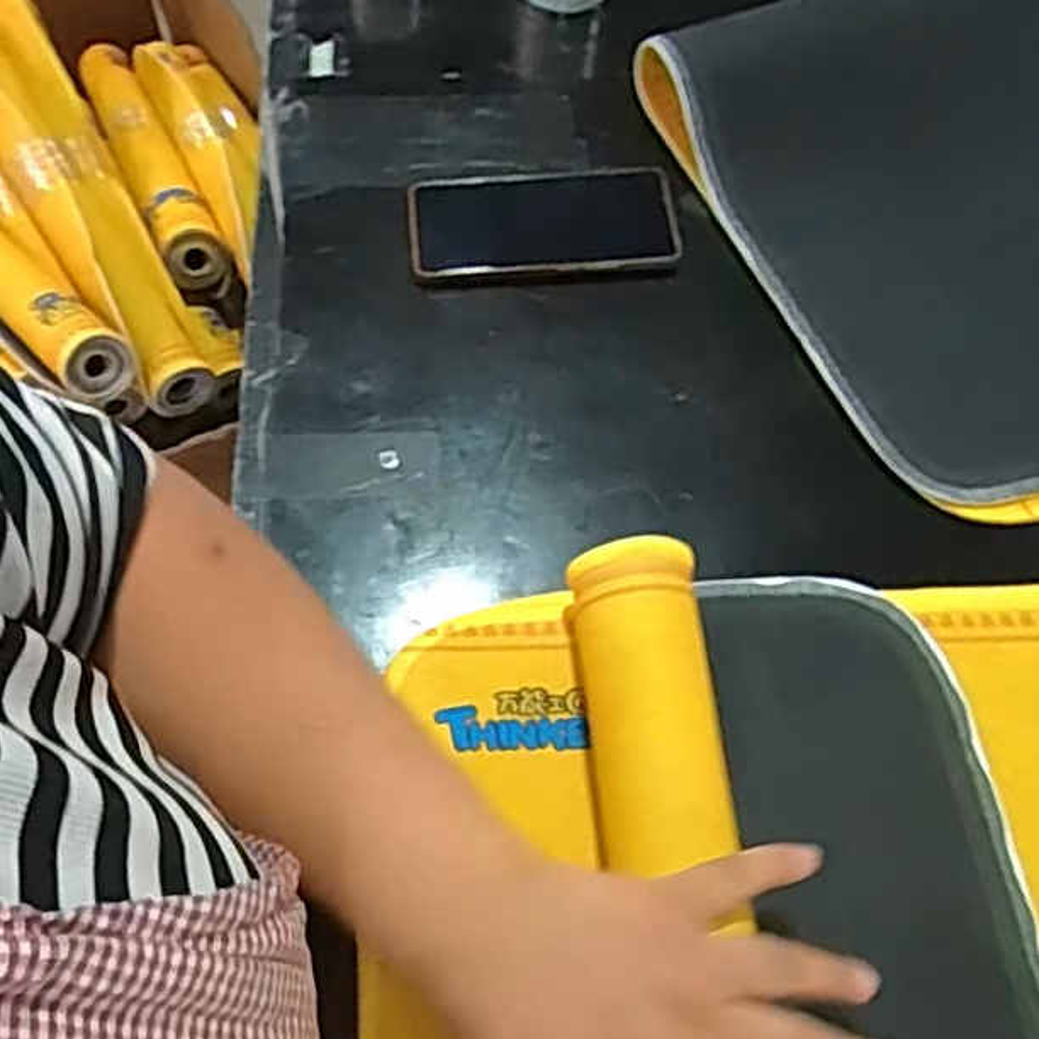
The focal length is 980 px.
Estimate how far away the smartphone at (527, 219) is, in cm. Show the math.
Edges: (409, 233), (675, 217)
Actual size across the view ≈ 17.1 cm
Apparent size = √((675 - 409)² + (233 - 217)²) = 266 px
Distance from the camera = focal length × actual size / apparent size = 980 × 17.1 / 266 = 63.0 cm
